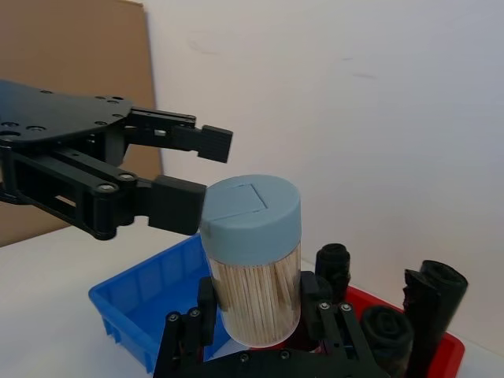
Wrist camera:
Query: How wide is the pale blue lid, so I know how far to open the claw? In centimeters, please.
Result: 4.2 centimeters.
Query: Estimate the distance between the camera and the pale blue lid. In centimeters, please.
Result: 12.3 centimeters.
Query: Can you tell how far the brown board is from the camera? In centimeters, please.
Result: 65.4 centimeters.
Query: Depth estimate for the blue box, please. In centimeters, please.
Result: 48.2 centimeters.
